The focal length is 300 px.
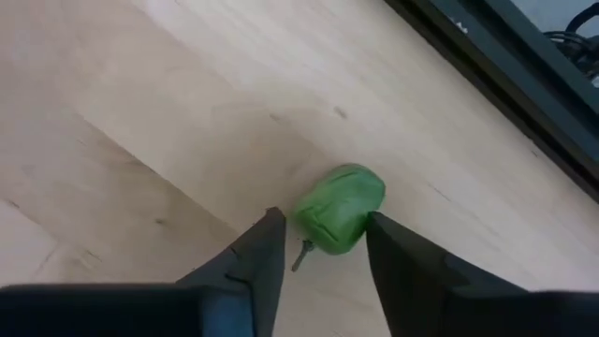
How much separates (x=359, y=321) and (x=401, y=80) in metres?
0.11

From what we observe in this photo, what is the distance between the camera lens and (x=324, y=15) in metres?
0.12

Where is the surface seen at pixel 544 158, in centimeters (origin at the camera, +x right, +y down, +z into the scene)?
(10.4, -0.5, 12.8)

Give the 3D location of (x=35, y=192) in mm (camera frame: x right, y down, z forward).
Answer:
(-107, 9, 119)

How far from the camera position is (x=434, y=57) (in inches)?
4.72

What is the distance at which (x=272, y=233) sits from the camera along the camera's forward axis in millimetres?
83

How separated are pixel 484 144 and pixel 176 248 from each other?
0.446 feet

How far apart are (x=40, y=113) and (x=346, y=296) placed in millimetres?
144

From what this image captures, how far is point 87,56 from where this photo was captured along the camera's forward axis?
11.3 centimetres

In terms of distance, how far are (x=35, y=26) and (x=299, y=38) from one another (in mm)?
99

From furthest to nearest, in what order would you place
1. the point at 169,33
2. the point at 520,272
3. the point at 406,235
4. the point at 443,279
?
the point at 520,272, the point at 169,33, the point at 406,235, the point at 443,279

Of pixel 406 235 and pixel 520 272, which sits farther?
pixel 520 272

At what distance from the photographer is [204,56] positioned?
116mm

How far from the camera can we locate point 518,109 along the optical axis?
121 millimetres

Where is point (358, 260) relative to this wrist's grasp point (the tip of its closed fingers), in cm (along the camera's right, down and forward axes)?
(1.4, 2.1, 2.1)

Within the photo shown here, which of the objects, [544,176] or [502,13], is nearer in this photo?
[502,13]

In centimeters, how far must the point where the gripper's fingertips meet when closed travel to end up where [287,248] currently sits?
2.9

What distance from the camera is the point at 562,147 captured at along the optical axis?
0.12m

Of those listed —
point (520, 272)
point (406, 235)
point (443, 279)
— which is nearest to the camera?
point (443, 279)

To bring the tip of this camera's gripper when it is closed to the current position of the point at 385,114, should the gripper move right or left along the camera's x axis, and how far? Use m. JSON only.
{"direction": "right", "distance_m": 0.023}

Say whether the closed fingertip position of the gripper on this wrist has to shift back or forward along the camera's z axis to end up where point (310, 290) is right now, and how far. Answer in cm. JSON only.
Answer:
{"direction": "forward", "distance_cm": 2.2}

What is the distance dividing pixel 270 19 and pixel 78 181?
0.10 meters

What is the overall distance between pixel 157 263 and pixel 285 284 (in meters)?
0.06

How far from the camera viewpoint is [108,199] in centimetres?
12.1

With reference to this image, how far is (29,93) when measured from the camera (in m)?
0.11

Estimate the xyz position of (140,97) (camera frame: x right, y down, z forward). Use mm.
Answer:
(-63, -28, 117)

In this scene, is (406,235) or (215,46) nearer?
(406,235)
